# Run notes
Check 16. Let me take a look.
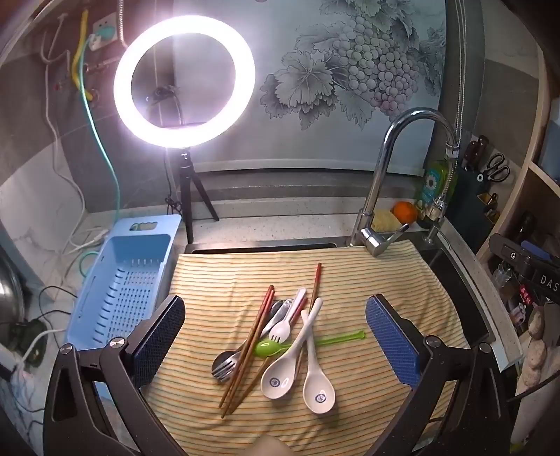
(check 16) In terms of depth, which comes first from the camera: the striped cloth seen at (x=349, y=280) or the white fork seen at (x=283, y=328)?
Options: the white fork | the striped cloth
the white fork

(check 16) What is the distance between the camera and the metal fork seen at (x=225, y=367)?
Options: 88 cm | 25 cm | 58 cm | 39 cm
25 cm

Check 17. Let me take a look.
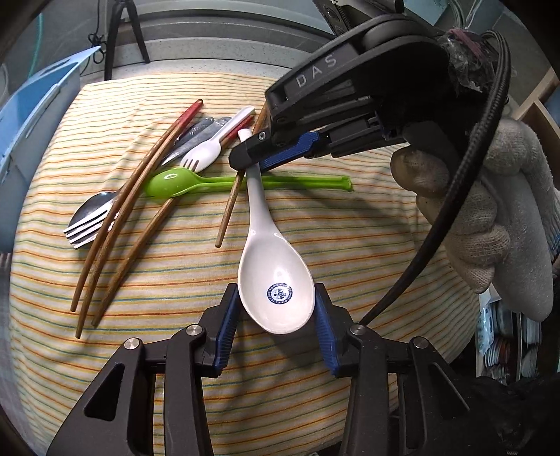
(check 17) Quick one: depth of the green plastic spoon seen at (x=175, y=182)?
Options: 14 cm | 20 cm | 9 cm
14 cm

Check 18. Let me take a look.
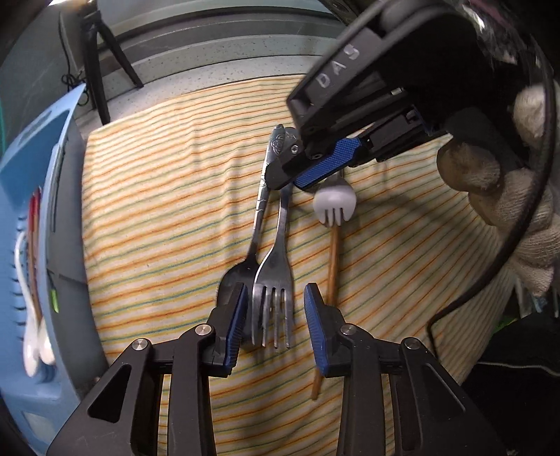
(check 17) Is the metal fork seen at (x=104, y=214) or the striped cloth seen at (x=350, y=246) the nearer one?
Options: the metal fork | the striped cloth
the metal fork

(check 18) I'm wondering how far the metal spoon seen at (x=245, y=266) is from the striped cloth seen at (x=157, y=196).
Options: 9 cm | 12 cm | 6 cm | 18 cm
9 cm

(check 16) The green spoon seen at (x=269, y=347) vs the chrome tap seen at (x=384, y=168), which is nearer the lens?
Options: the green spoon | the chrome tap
the green spoon

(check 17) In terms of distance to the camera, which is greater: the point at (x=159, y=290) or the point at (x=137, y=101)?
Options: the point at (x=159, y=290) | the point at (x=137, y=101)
the point at (x=137, y=101)

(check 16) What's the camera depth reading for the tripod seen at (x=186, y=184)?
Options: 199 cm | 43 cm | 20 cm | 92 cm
43 cm

